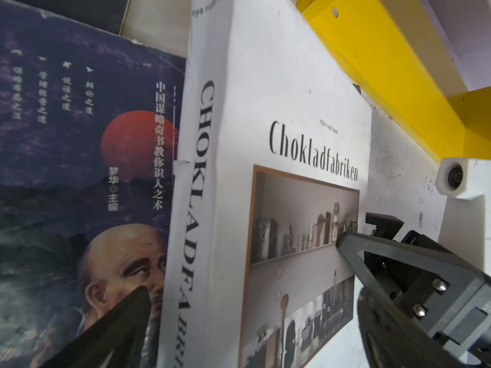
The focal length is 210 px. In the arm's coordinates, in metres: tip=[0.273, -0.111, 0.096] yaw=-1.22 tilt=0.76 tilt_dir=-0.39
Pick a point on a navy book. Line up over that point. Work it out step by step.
Navy book: pixel (74, 95)
Spot straight below the gripper: (249, 293)
Offset right in the picture ≈ -0.075 m
Offset up in the picture ≈ 0.090 m
Picture right, in the arm's axes = (cos(yaw), sin(yaw)) = (cos(-1.22), sin(-1.22)) = (0.344, -0.939)
Picture up, in the arm's axes = (-sin(yaw), cos(yaw)) = (0.939, 0.344)
Move = offset right * picture right + offset up * picture up = -0.075 * (0.344, -0.939) + 0.090 * (0.939, 0.344) = (0.059, 0.101) m
Target = tip + move = (0.273, -0.111) + (0.059, 0.101) = (0.332, -0.010) m
Length of the move = sqrt(0.059^2 + 0.101^2) = 0.117 m
Lined up before the move (within 0.02 m)? 0.117 >= 0.02, so no
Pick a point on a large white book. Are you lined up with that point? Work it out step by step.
Large white book: pixel (270, 166)
Spot straight below the gripper: (249, 293)
Offset right in the picture ≈ 0.011 m
Offset up in the picture ≈ 0.059 m
Picture right, in the arm's axes = (cos(yaw), sin(yaw)) = (cos(-1.22), sin(-1.22)) = (0.344, -0.939)
Picture up, in the arm's axes = (-sin(yaw), cos(yaw)) = (0.939, 0.344)
Move = offset right * picture right + offset up * picture up = 0.011 * (0.344, -0.939) + 0.059 * (0.939, 0.344) = (0.059, 0.010) m
Target = tip + move = (0.273, -0.111) + (0.059, 0.010) = (0.332, -0.101) m
Length of the move = sqrt(0.059^2 + 0.010^2) = 0.060 m
Lined up (within 0.02 m)? 0.060 >= 0.02, so no
